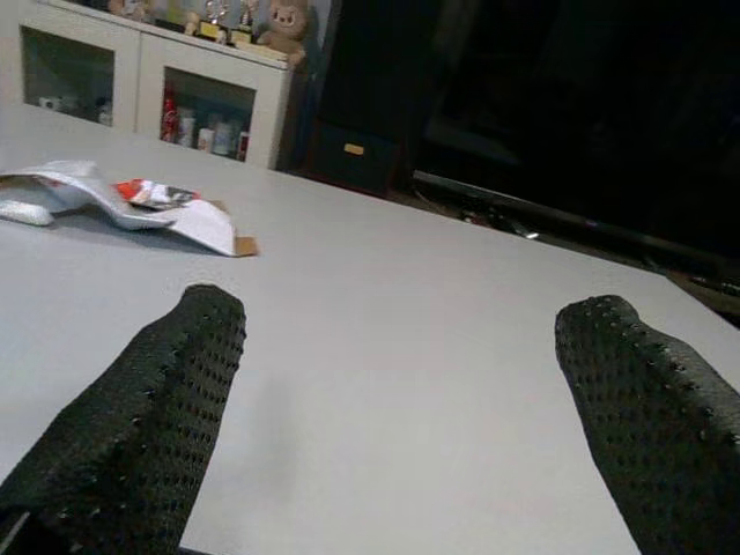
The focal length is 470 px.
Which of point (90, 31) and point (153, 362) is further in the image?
point (90, 31)

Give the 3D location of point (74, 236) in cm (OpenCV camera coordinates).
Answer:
(-26.0, -3.2, 41.0)

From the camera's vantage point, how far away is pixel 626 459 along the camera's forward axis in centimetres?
7.8

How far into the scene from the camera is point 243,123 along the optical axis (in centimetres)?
125.9

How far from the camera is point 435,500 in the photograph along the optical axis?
24.7 centimetres

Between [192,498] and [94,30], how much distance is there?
136.1 centimetres

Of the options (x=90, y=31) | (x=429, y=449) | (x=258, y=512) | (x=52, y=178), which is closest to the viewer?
(x=258, y=512)

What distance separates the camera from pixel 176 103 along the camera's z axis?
122.7 centimetres

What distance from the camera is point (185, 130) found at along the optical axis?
50.02 inches

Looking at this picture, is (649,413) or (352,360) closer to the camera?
(649,413)

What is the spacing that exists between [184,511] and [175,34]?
1277mm

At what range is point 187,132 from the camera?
127.4 centimetres

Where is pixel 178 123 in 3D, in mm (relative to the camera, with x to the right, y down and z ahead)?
(-517, -405, 1257)

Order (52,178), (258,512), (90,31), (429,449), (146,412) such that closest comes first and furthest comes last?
(146,412) → (258,512) → (429,449) → (52,178) → (90,31)

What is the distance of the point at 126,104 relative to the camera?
3.869ft

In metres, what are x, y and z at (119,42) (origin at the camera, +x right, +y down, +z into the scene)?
(-0.604, -0.557, 1.121)

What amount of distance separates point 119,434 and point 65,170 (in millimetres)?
457

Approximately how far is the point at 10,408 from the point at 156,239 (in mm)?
240

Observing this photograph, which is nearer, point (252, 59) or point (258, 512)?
point (258, 512)

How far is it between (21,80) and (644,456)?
4.980 ft

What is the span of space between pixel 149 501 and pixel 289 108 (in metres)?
1.331

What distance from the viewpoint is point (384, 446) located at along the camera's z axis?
0.902 ft

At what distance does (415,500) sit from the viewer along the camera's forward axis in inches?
9.61
